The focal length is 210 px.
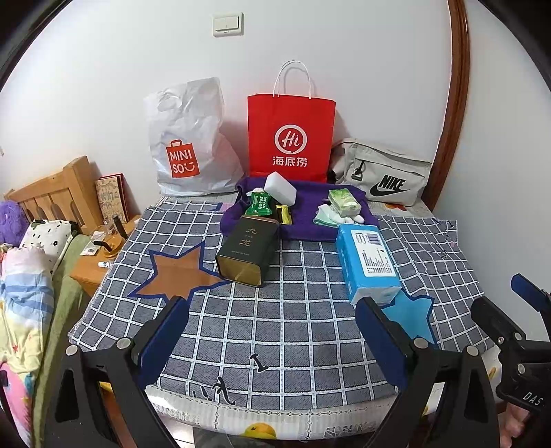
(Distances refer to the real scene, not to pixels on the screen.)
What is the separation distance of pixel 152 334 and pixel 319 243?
0.409 meters

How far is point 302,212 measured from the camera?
1.719ft

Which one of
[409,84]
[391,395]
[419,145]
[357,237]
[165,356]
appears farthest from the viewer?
[419,145]

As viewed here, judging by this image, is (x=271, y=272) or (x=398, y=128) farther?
(x=398, y=128)

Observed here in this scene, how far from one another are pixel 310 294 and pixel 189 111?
467 millimetres

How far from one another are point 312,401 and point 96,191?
1040 millimetres

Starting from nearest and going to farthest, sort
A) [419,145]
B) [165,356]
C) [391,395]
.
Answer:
[165,356]
[391,395]
[419,145]

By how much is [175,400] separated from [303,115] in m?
0.635

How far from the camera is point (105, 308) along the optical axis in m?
0.289

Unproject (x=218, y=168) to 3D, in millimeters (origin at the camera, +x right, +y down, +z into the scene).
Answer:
(-139, -182, 512)

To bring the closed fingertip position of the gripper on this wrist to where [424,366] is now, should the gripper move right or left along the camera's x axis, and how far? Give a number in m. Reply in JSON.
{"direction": "right", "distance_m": 0.056}

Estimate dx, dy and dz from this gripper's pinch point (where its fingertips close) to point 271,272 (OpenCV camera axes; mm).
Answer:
(0, 26, 257)

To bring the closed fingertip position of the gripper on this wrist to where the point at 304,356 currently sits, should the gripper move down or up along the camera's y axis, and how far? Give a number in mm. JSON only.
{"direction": "down", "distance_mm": 136}

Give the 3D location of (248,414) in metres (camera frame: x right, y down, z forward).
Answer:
(-0.031, 0.229, 0.206)

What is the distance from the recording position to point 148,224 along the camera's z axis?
46.8cm

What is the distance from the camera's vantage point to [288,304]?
34.2 centimetres

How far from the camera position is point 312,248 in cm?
43.9

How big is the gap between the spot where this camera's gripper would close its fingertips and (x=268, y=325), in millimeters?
204

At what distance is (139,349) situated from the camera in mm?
62

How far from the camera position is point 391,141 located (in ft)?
1.976

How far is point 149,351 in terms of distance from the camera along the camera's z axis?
2.55 inches

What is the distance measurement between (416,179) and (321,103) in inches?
15.09

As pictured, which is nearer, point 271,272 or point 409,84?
point 271,272

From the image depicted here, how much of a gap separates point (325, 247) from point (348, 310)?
0.505 feet

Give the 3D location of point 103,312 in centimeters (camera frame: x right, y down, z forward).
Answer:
(-31.1, 13.5, 28.2)

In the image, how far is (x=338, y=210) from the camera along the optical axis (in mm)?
467

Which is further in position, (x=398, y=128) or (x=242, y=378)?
(x=398, y=128)
